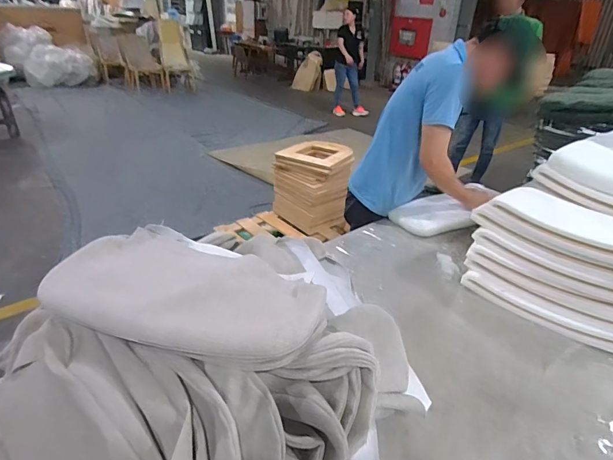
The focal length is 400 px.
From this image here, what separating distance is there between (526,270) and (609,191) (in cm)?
34.3

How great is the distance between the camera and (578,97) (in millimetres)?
2003

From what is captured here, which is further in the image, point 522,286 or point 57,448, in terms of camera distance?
point 522,286

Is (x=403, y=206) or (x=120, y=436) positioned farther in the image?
(x=403, y=206)

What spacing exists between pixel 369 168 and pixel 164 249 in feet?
3.289

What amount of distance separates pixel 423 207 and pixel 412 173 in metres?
0.151

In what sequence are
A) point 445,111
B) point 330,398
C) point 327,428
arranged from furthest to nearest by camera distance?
point 445,111 → point 330,398 → point 327,428

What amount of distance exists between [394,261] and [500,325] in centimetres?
39.0

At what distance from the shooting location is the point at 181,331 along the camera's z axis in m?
0.534

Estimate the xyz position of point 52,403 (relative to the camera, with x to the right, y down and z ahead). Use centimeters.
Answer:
(-36.0, 24.6, 56.5)

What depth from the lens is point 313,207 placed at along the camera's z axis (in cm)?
272.2

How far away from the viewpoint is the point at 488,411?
82.9 cm

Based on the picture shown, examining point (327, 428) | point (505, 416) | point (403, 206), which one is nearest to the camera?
point (327, 428)

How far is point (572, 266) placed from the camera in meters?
0.999

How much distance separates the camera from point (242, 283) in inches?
25.36

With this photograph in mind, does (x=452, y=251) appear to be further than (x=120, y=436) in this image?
Yes

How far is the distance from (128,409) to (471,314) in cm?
94.6

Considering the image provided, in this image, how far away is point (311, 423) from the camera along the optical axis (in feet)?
1.588

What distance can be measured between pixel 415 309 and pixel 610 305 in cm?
45.7

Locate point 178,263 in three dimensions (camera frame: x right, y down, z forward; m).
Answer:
(-0.218, 0.058, 0.680)

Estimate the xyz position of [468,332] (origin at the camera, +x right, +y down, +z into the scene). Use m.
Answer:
(0.414, 0.264, 1.007)

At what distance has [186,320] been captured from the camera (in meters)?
0.550

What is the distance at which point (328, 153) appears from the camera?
2837mm
